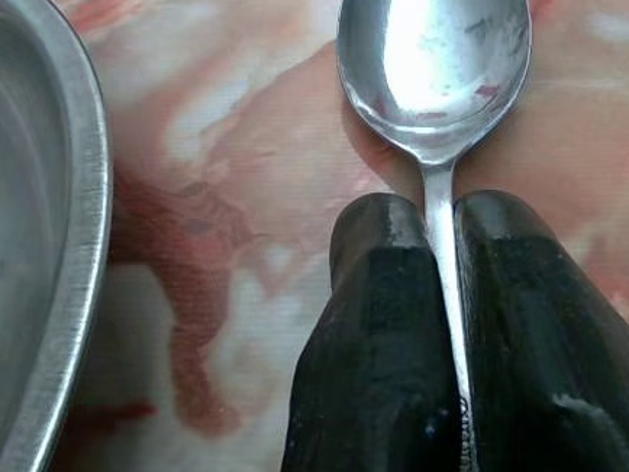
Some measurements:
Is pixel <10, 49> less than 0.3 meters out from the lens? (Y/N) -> Y
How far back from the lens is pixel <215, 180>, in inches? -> About 4.9 inches
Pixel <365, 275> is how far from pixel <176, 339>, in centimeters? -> About 4.5 centimeters
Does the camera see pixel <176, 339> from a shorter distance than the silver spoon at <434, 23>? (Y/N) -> Y
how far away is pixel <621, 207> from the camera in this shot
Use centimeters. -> About 10.9 centimeters
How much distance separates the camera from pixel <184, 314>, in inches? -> About 4.2 inches
